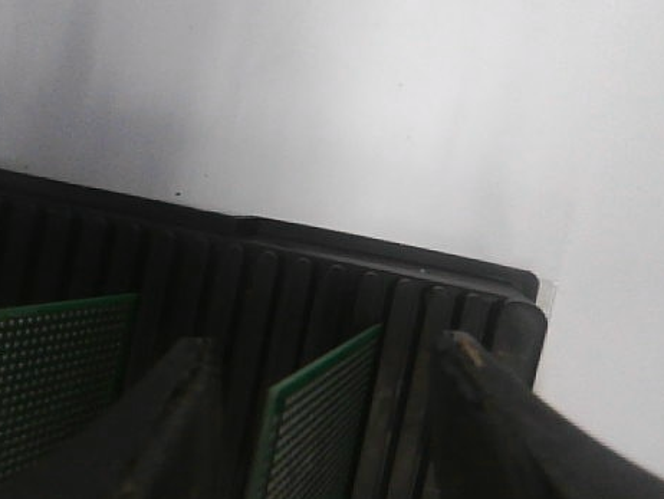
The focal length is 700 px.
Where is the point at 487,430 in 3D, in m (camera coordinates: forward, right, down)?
(0.096, 0.021, 0.024)

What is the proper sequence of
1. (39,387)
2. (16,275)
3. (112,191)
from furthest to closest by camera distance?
(112,191), (16,275), (39,387)

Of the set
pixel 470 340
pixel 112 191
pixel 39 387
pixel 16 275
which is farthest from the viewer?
pixel 112 191

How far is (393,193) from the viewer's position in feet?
0.743

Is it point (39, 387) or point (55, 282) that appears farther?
point (55, 282)

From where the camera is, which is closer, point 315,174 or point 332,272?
point 332,272

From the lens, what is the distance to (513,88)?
0.228 meters

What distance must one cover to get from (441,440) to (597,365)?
13.0cm

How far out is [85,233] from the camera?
18.7 centimetres

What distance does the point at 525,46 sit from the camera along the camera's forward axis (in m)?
0.228

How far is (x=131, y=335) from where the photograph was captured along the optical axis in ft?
0.626

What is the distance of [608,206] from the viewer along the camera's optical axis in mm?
228

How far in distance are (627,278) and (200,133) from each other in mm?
144

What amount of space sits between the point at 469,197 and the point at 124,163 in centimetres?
11.1

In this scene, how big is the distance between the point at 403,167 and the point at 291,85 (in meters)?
0.045

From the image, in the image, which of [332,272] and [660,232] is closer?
[332,272]

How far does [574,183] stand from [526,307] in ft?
0.193

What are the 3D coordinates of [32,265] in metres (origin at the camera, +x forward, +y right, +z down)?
(0.187, -0.080, 0.004)

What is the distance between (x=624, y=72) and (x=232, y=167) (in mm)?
130

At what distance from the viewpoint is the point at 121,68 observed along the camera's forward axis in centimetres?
22.4

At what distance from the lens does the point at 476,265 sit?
22.4cm

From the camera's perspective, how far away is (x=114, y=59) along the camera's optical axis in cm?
22.4

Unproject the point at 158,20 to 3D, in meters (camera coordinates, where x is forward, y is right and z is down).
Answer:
(0.225, -0.056, -0.074)
